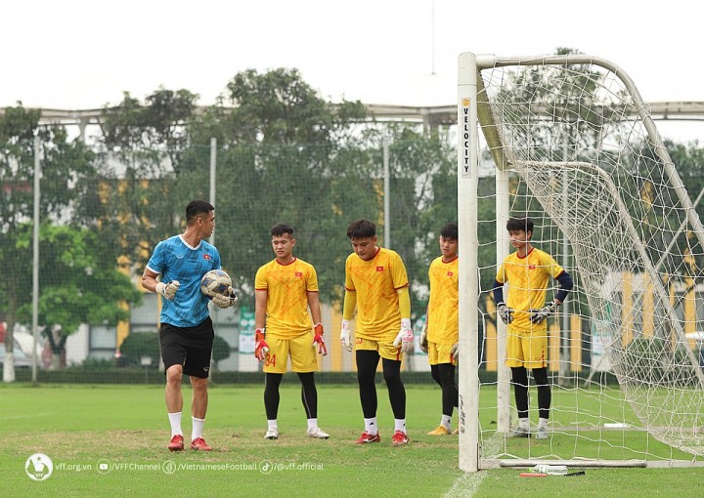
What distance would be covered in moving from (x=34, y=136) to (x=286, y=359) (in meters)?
32.0

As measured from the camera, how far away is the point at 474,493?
12.2 meters

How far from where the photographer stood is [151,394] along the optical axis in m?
39.7

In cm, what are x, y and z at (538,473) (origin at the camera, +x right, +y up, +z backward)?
(124, -149, -1420)

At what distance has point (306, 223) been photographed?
4653cm

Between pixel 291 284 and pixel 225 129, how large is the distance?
32.9 metres

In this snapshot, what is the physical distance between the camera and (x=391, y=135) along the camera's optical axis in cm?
4759

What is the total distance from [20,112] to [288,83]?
684 cm

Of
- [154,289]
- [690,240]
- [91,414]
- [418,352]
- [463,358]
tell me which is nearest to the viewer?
[463,358]

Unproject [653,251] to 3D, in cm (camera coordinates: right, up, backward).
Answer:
(317, -3, -2250)

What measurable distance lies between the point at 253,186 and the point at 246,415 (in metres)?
20.5

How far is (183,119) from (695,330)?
123 feet

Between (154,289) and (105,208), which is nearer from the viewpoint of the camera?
(154,289)

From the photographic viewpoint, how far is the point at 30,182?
48.3m

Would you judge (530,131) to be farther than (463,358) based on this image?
Yes

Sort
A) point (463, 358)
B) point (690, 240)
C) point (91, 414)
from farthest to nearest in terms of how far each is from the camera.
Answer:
point (91, 414), point (690, 240), point (463, 358)

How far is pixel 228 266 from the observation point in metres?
45.9

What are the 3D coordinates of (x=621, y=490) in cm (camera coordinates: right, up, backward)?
(157, -141, -1249)

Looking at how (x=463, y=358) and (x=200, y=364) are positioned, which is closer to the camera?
(x=463, y=358)

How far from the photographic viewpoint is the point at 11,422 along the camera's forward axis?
24047 millimetres

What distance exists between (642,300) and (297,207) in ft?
92.6

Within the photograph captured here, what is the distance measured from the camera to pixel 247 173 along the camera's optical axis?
47.1m

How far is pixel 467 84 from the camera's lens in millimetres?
14922
